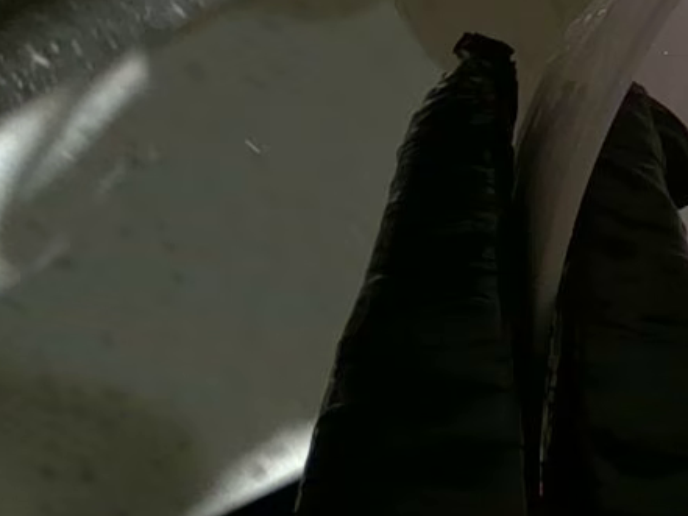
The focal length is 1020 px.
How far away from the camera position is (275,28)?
19.8 cm

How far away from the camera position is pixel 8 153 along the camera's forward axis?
0.206 meters

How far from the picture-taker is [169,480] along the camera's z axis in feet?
0.796

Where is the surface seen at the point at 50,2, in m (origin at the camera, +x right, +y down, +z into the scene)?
(-0.060, -0.053, 0.210)

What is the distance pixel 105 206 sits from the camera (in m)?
0.212

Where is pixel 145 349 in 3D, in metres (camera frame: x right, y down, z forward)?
(-0.042, 0.019, 0.227)

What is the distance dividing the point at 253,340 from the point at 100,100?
61mm

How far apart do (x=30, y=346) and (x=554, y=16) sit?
0.130 meters

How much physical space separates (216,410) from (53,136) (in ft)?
0.232

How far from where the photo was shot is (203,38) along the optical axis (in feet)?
0.650

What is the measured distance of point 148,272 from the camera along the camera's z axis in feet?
0.717

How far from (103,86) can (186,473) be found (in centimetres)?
9.3

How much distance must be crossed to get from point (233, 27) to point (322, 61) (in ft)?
0.060

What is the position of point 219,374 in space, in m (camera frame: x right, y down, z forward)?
(-0.027, 0.025, 0.229)

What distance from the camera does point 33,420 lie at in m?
0.234

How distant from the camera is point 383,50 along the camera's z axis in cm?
20.0

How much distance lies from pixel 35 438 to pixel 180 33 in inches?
3.88

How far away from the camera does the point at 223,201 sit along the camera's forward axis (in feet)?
0.698
